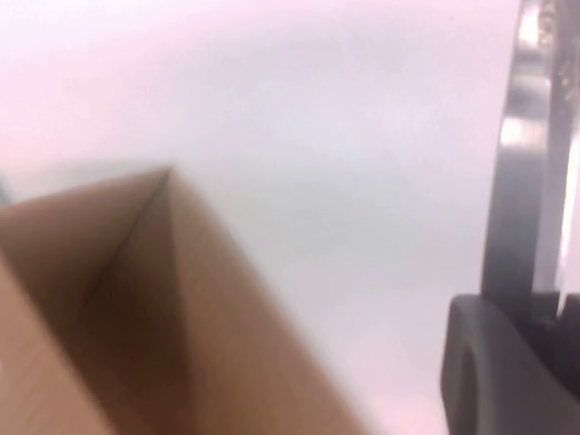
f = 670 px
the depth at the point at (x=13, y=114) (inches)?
17.0 inches
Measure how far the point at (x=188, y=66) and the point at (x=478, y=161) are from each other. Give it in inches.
6.1 inches
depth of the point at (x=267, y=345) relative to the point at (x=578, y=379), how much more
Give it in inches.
9.1 inches
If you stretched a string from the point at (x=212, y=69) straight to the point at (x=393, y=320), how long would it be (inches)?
5.9 inches
